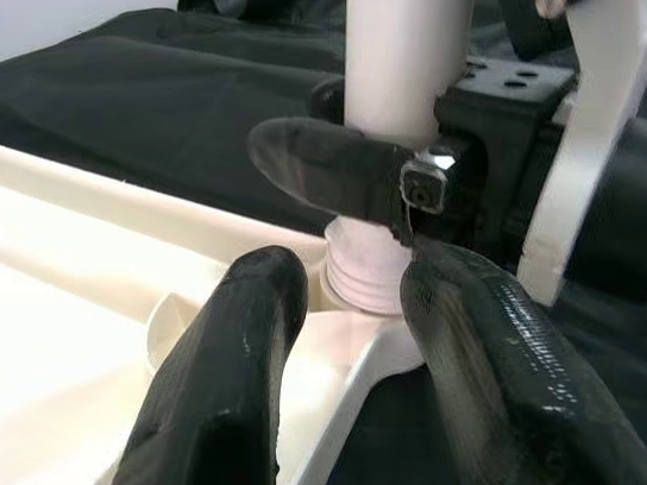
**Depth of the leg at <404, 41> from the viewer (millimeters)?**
I'd estimate 128mm.

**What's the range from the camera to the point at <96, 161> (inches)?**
About 12.9in.

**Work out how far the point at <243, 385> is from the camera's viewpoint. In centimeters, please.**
6.0cm, roughly.

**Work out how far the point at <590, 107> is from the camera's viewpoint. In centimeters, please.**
Maybe 10.3cm.

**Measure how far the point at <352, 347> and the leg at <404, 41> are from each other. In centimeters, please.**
They're about 10.7cm apart.

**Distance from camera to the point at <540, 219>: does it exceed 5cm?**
yes

